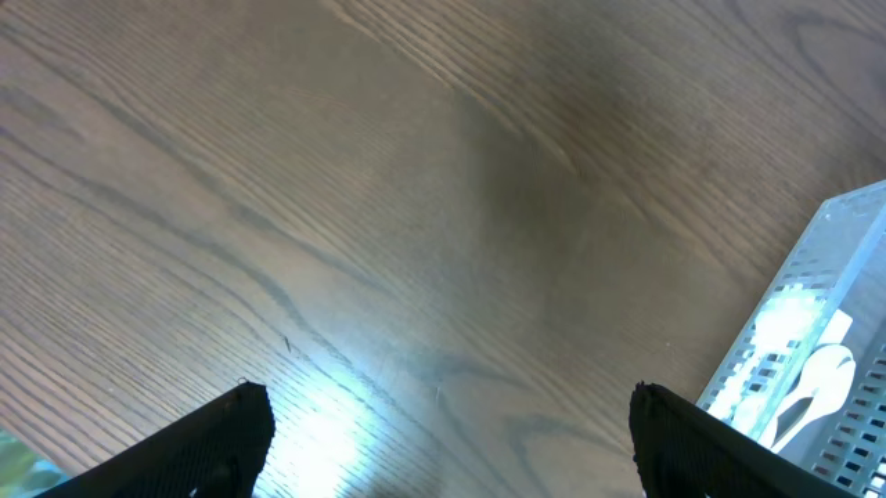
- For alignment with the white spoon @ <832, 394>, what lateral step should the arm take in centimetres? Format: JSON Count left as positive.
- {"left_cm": -32.6}
